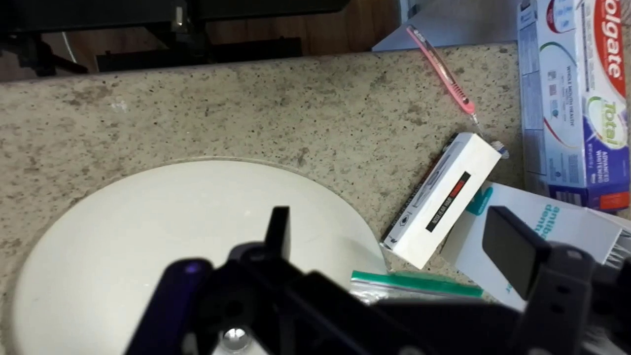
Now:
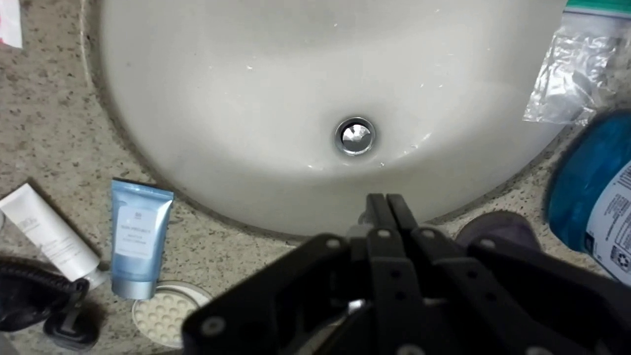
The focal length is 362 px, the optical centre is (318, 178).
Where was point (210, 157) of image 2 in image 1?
out of view
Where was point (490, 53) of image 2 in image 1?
hidden
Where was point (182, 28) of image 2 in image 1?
[78, 284]
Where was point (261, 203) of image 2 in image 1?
out of view
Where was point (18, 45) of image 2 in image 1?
out of view
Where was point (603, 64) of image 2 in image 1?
hidden
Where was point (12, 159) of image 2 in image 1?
out of view
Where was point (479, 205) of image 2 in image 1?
out of view
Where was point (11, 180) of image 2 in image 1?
out of view
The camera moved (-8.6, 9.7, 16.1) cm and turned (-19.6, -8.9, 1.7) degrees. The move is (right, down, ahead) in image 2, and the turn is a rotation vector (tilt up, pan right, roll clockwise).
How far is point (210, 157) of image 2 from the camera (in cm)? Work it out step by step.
In image 1: out of view, so can't triangulate
Depth: about 35.4 cm
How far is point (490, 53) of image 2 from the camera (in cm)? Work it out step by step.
In image 1: hidden, so can't triangulate
Depth: about 30.3 cm
